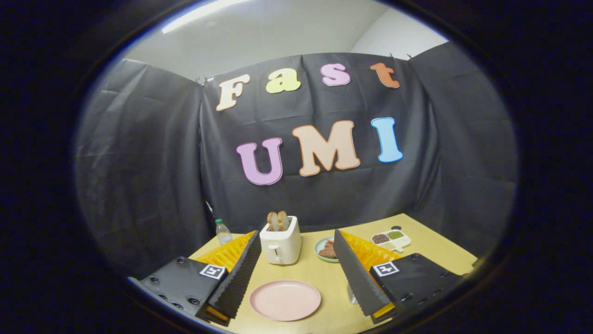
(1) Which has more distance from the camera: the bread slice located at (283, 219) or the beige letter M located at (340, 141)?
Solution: the beige letter M
